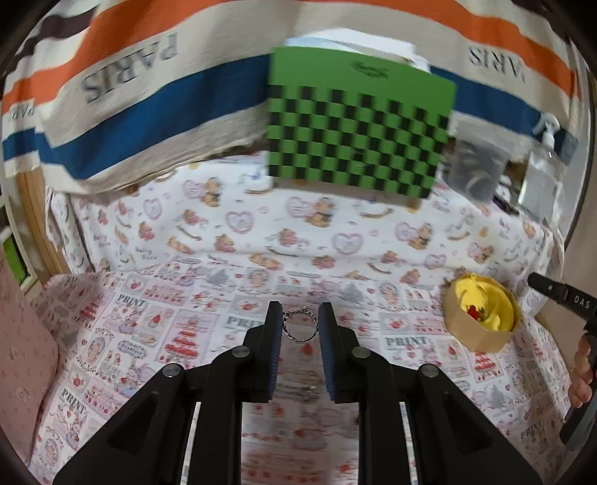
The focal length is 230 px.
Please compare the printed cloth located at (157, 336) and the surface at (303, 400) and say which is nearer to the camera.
surface at (303, 400)
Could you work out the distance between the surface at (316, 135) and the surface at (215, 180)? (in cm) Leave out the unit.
13.0
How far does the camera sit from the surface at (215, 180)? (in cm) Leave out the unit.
24.9
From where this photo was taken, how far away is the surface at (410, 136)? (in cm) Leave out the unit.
17.8
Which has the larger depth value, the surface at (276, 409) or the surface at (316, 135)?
surface at (316, 135)
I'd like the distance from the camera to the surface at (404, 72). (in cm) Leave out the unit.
14.2
